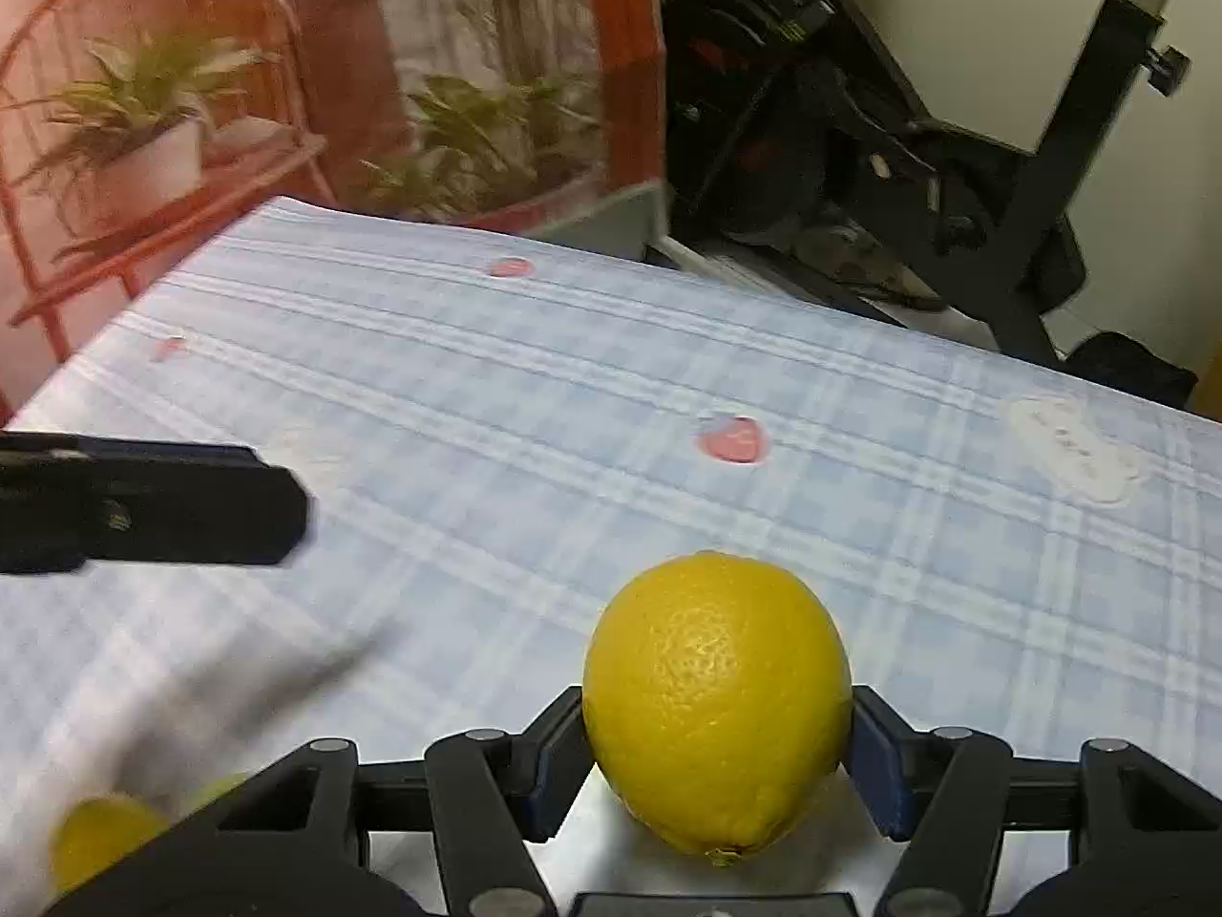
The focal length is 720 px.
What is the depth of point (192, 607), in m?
0.216
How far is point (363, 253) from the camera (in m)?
0.372
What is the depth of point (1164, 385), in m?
0.863
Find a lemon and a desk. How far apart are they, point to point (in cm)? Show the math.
Lemon: pixel (718, 704), depth ≈ 11.2 cm
Desk: pixel (1007, 565), depth ≈ 22.3 cm
Difference across the image ≈ 9.8 cm
Depth difference = 22.3 − 11.2 = 11.1 cm
Straight-line distance = √(difference across the image² + depth difference²) = √(9.8² + 11.1²) = 14.8 cm
